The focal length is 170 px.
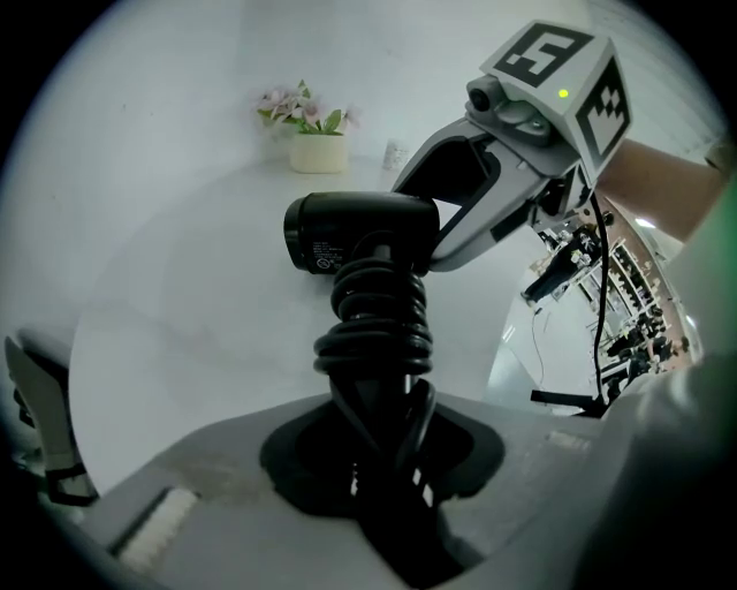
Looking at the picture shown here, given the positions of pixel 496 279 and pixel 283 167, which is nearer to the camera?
pixel 496 279

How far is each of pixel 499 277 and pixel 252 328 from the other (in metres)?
0.325

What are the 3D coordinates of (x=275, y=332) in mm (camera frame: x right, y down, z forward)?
(-80, 28, 130)

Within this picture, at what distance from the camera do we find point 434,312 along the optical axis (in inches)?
6.79

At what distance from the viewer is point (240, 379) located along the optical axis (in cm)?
10.2

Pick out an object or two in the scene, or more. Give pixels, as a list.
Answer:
- white wall [138, 82]

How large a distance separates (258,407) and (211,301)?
0.106m

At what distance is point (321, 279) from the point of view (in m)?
0.170

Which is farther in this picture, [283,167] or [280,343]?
[283,167]

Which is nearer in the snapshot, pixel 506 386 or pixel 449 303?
pixel 449 303

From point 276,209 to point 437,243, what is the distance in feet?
0.800

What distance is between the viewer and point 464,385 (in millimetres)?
136

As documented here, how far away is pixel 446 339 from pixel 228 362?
0.188 m

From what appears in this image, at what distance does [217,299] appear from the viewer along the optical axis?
13.0 centimetres

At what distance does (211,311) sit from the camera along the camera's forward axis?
12.1cm

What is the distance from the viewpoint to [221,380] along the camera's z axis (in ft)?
0.315

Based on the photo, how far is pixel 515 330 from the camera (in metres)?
1.410

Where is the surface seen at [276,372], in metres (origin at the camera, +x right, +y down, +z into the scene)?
(-0.072, 0.056, 0.114)
